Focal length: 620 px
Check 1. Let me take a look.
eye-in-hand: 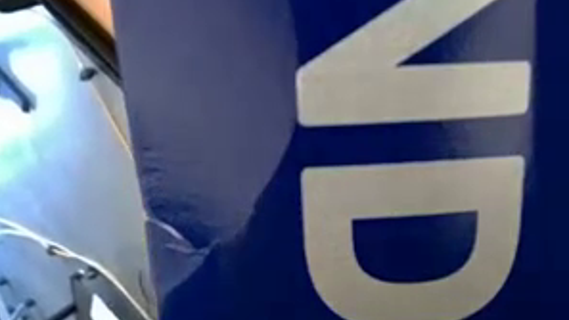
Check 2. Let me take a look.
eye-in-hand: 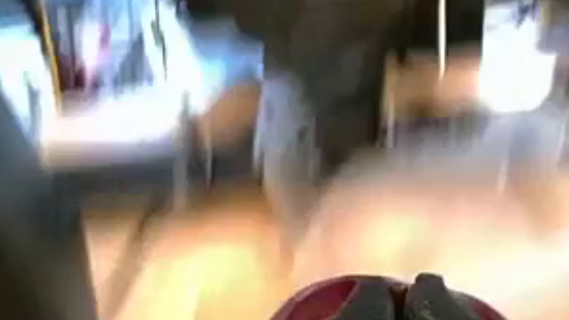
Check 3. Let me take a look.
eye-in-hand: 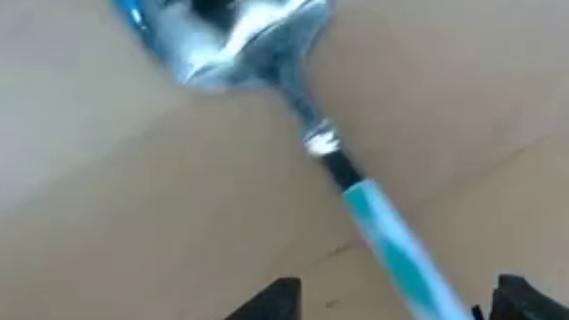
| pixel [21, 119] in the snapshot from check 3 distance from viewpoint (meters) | 0.15 |
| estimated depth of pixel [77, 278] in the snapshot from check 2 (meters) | 0.37 |
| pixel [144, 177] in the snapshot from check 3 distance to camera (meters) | 0.15 |
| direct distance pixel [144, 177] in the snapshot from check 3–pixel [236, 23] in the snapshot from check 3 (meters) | 0.04 |
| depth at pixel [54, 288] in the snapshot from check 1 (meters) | 3.66 |
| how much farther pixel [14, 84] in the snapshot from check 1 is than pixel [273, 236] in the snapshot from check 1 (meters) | 2.93 |
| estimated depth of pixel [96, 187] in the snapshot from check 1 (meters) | 2.91 |
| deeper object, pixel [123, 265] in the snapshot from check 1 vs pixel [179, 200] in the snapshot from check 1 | pixel [123, 265] in the snapshot from check 1 |
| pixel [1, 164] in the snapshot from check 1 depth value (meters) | 3.62 |
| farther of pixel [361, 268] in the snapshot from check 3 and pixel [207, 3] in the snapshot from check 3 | pixel [361, 268] in the snapshot from check 3 |
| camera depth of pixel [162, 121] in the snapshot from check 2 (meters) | 0.63 |
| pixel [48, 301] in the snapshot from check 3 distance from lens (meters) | 0.16 |
